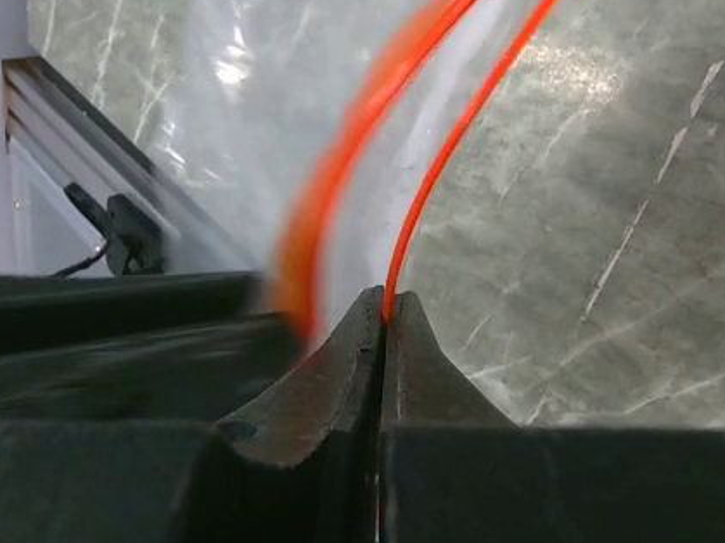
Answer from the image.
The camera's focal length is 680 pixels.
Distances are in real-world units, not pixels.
Now find how far the spot at pixel (374, 353) is from the spot at pixel (301, 135). Roughly is fine.
26 cm
If I'm looking through this camera, how far away is the spot at pixel (589, 415)? Roughly is fine.
27 cm
Find the real distance, not the image one, between the spot at pixel (589, 415) and the spot at pixel (244, 230). Roughly is fine.
23 cm
what's the real distance the spot at pixel (73, 66) to the spot at pixel (386, 94)
Roughly is fine.
33 cm
Identify whichever of the spot at pixel (244, 230) and the spot at pixel (374, 353) lies farther from the camera.
the spot at pixel (244, 230)
Which is at a greater distance from the camera, the spot at pixel (301, 135) or the spot at pixel (637, 365)?
the spot at pixel (301, 135)
